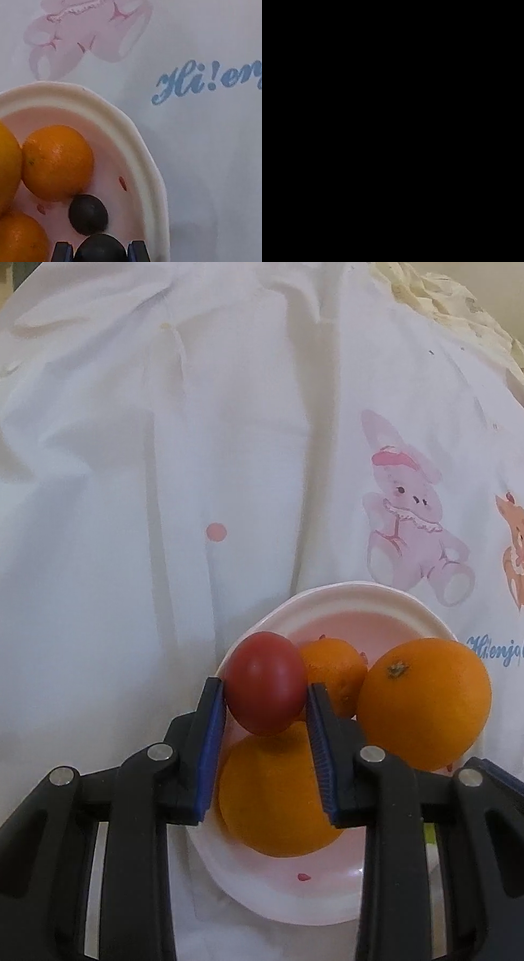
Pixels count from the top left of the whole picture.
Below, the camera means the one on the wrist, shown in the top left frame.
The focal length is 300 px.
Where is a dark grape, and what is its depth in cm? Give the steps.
Pixel: (88, 213)
Endpoints: (68, 215), (108, 215)
Apparent size = 108 - 68 = 40 px
Physical size ≈ 2.3 cm
Depth = focal length · physical size / apparent size = 300 · 2.3 / 40 = 17.2 cm
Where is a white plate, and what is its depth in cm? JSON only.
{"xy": [146, 163], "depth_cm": 14.0}
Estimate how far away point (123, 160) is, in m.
0.15
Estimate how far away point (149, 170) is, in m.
0.14
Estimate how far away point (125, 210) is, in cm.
15.8
